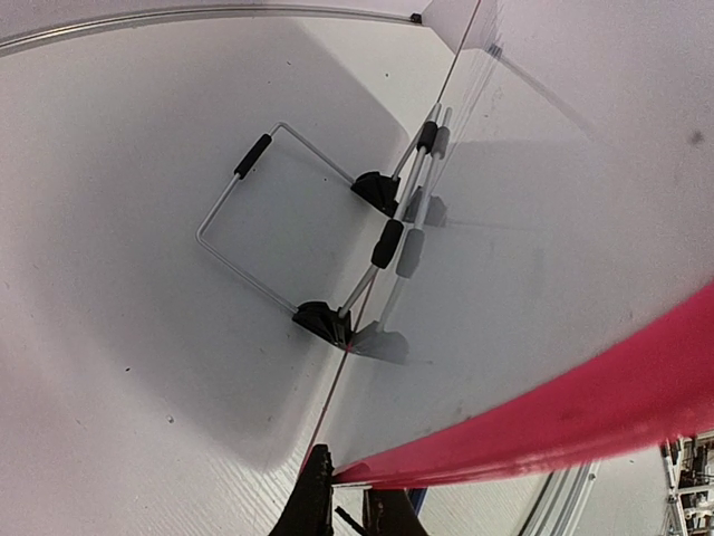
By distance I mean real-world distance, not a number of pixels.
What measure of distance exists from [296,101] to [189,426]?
33.9 cm

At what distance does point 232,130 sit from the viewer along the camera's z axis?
336 millimetres

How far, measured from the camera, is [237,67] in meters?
0.37

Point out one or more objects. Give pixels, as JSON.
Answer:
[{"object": "wire stand", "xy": [240, 201]}]

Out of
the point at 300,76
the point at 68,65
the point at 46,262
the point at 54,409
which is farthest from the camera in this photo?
the point at 300,76

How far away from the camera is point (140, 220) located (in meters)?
0.26

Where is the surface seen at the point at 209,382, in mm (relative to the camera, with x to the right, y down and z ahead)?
(-95, 83, 241)

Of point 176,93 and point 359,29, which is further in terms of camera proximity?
point 359,29

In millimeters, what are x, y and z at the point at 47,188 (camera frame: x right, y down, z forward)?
(-228, -56, 224)

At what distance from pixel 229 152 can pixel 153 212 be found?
0.309 feet

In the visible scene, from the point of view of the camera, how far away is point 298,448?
254 millimetres

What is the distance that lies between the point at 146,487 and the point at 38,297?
14.4cm

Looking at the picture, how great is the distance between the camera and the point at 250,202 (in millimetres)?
315

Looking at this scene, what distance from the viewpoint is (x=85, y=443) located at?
0.18 m

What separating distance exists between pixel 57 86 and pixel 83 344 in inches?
9.44

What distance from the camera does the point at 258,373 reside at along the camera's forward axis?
0.26 m

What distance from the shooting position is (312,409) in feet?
0.89

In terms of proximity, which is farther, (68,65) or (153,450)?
(68,65)
